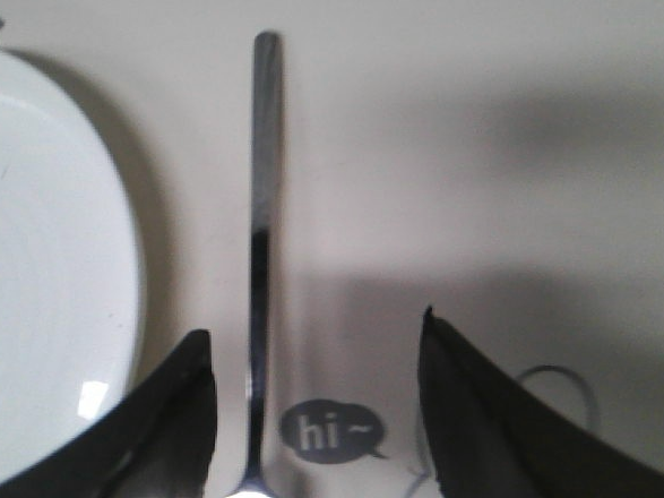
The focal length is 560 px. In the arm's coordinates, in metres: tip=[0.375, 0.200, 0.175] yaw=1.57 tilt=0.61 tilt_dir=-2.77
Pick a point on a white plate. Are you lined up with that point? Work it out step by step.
White plate: at (44, 255)
Going straight down, the gripper lands at: (365, 354)
Error right in the image ≈ -0.109 m
Error up in the image ≈ 0.035 m
Image right, in the arm's axes = (cos(yaw), sin(yaw)) = (cos(1.57), sin(1.57)) = (0.001, 1.000)
Image up, in the arm's axes = (-sin(yaw), cos(yaw)) = (-1.000, 0.001)
Move = error right · image right + error up · image up = -0.109 · (0.001, 1.000) + 0.035 · (-1.000, 0.001) = (-0.035, -0.109) m
Target = tip + move = (0.375, 0.200) + (-0.035, -0.109) = (0.340, 0.091) m
Distance to move = √((-0.035)² + (-0.109)²) = 0.114 m
Lined up (within 0.02 m)? 0.114 ≥ 0.02, so no
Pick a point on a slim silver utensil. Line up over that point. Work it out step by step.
Slim silver utensil: at (268, 62)
Going straight down, the gripper lands at: (365, 354)
Error right in the image ≈ -0.027 m
Error up in the image ≈ 0.095 m
Image right, in the arm's axes = (cos(yaw), sin(yaw)) = (cos(1.57), sin(1.57)) = (0.001, 1.000)
Image up, in the arm's axes = (-sin(yaw), cos(yaw)) = (-1.000, 0.001)
Move = error right · image right + error up · image up = -0.027 · (0.001, 1.000) + 0.095 · (-1.000, 0.001) = (-0.095, -0.027) m
Target = tip + move = (0.375, 0.200) + (-0.095, -0.027) = (0.280, 0.173) m
Distance to move = √((-0.095)² + (-0.027)²) = 0.099 m
Already lined up (within 0.02 m)? 0.099 ≥ 0.02, so no
